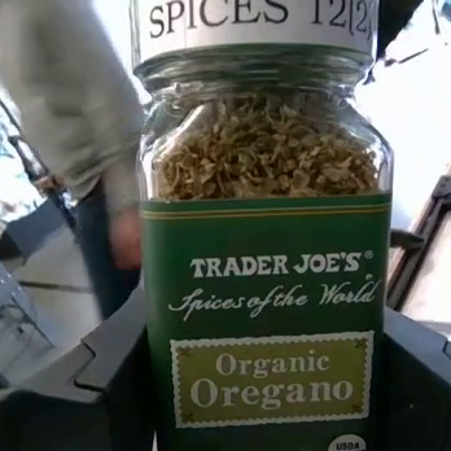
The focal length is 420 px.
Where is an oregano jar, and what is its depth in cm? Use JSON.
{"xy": [267, 157], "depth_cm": 6.5}
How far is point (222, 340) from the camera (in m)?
0.069
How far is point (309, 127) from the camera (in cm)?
6.6
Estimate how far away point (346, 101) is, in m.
0.071
